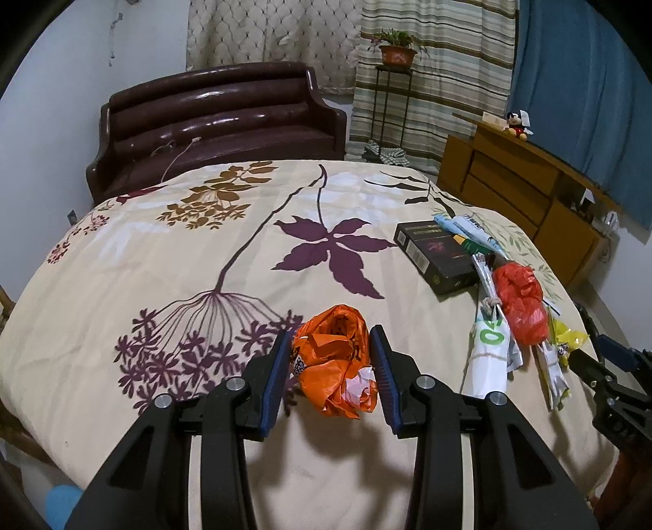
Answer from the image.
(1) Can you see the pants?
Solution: no
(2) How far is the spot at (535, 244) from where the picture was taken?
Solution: It's 41.5 in away.
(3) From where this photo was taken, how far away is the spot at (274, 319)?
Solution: Roughly 7.2 in.
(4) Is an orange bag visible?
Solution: yes
